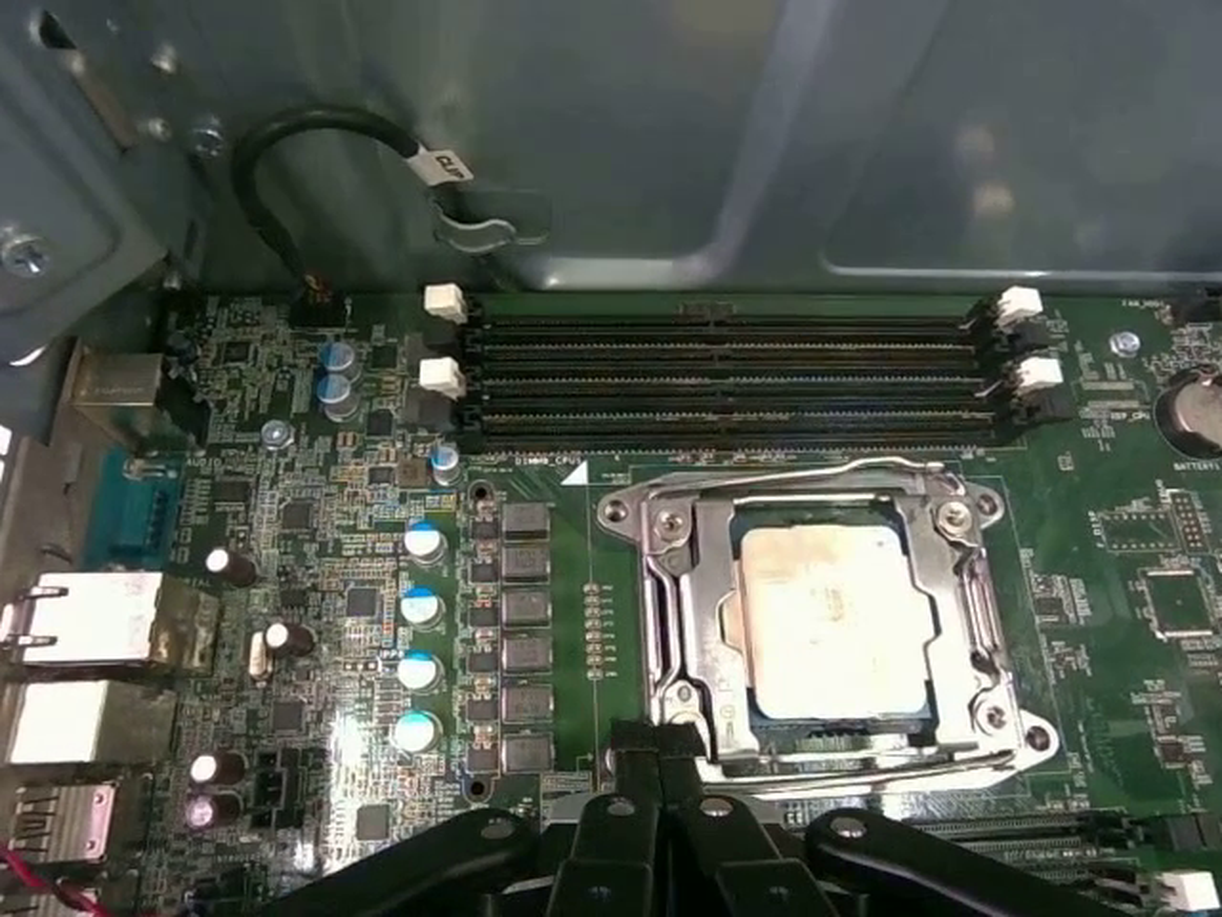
[INFO] d(the cpu located at (835, 621), the green motherboard located at (344, 572)) (cm): 11.4
[INFO] the cpu depth from viewpoint (cm): 17.2
[INFO] estimated width of the cpu (cm): 5.0
